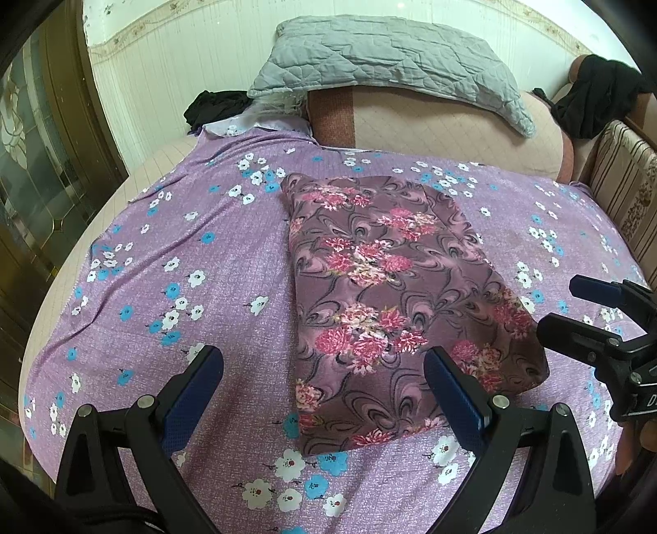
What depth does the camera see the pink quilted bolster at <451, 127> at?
about 449 mm
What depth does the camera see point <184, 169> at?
about 431 mm
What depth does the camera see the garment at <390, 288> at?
about 208 mm
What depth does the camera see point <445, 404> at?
about 82 mm
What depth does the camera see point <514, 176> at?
about 445 mm
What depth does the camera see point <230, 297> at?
about 259 mm
